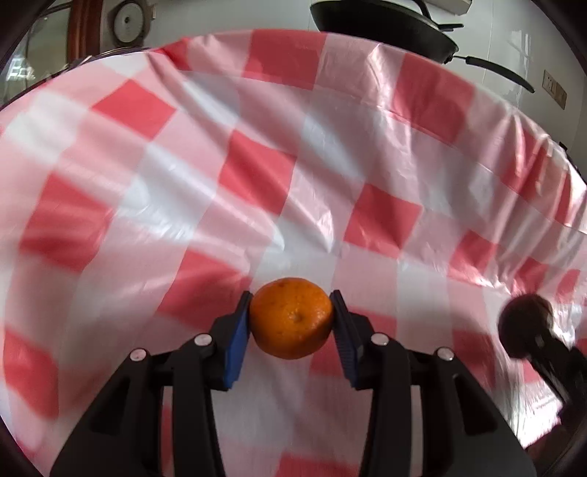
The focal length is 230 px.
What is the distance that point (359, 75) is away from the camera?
140mm

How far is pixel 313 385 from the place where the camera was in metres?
0.118

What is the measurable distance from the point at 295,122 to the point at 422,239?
171 mm

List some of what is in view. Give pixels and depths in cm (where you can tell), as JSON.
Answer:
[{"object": "small orange", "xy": [291, 317], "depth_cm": 9.6}, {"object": "red-and-white checked tablecloth", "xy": [256, 172], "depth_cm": 17.7}, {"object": "black frying pan", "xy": [381, 26]}, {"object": "apple", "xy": [524, 330]}]

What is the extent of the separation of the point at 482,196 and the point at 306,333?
216 mm

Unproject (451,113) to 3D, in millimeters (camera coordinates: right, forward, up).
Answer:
(135, 134, 110)

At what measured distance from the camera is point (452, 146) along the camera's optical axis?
0.496 feet

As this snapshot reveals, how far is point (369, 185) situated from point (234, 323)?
0.557 ft

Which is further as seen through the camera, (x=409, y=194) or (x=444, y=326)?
(x=409, y=194)

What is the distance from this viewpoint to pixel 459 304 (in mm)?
166

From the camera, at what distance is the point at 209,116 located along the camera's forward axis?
157 mm

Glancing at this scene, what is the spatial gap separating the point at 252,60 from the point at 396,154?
0.154 meters

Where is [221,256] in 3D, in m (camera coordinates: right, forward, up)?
(-0.053, 0.162, -0.011)

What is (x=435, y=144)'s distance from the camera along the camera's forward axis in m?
0.157

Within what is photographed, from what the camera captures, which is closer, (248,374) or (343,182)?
(248,374)

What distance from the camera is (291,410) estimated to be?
105 mm

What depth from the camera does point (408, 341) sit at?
142mm

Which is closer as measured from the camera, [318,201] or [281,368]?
[281,368]
